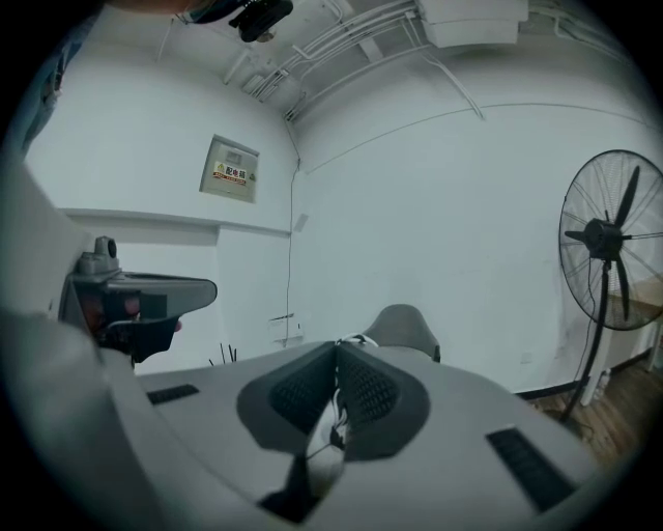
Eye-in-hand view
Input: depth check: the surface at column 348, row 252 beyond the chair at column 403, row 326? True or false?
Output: true
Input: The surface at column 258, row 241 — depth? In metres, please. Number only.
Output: 1.256
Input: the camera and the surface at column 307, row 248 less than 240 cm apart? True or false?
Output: true
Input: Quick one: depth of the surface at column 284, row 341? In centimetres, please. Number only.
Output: 130.4
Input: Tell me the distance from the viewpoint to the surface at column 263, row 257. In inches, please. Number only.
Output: 50.4
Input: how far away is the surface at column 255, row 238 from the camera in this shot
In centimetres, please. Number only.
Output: 123.6
